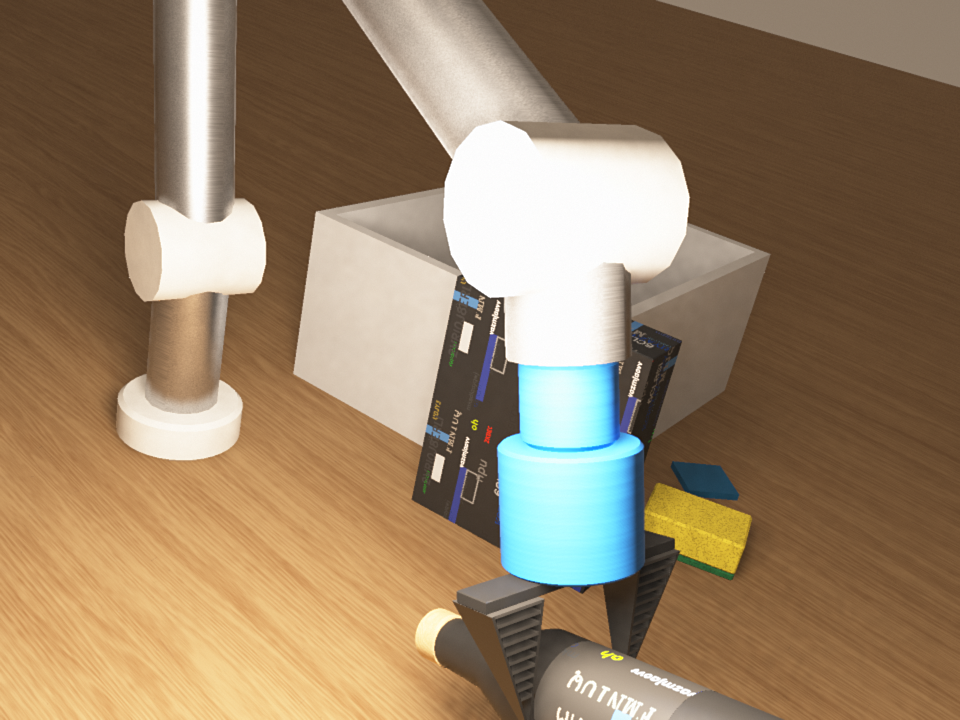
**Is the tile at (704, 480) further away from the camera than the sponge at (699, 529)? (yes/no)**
Yes

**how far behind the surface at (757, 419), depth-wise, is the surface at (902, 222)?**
1006 millimeters

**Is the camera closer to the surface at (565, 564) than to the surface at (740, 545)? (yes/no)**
Yes

